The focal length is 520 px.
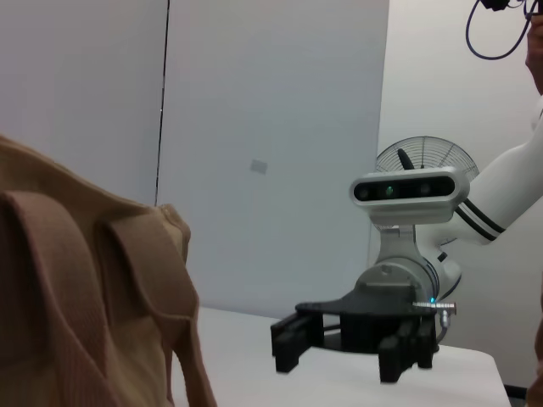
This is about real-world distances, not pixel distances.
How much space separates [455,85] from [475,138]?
289 mm

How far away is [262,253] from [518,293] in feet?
7.030

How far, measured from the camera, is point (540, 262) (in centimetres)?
258.3

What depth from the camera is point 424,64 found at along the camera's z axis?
266.3 centimetres

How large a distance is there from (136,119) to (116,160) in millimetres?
89

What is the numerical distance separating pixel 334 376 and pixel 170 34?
0.683 metres

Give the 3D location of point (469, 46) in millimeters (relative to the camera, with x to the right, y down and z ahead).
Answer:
(1014, -796, 2598)

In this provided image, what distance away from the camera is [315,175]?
89.0cm

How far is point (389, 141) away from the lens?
271.6cm

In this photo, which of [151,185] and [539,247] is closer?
[151,185]

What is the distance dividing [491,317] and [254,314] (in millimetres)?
2104

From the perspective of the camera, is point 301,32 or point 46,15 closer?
point 46,15

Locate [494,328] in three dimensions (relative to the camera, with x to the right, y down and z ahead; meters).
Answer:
(1.154, 0.623, 2.639)

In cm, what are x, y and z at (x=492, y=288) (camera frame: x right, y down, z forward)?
(114.6, 42.1, 263.9)

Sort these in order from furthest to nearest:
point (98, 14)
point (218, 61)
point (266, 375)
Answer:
1. point (218, 61)
2. point (98, 14)
3. point (266, 375)

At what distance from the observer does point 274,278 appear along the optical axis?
0.915 metres

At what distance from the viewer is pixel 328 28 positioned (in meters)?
0.880

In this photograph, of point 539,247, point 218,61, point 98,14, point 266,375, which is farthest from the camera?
point 539,247

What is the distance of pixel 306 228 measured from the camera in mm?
896

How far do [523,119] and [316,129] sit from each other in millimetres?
2060

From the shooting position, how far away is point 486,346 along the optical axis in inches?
104.34

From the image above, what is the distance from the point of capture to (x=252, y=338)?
77.5cm

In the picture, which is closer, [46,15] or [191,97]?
[46,15]
